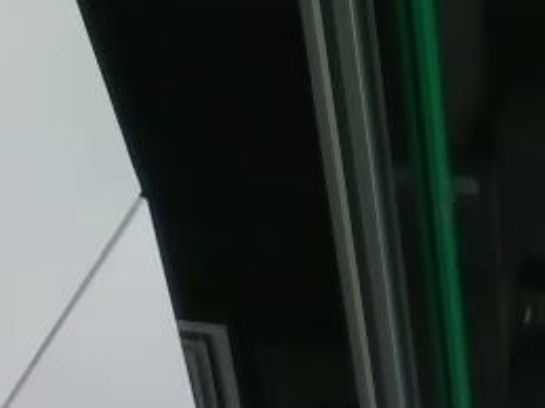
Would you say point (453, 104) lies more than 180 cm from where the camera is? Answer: yep
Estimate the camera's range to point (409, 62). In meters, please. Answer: 2.43 m, roughly.
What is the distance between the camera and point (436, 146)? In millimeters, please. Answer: Its depth is about 2507 mm.
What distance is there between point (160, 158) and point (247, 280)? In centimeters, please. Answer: About 34 cm, straight-line.
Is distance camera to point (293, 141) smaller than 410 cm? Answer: yep
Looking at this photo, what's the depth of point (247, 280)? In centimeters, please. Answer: 288 cm, roughly.
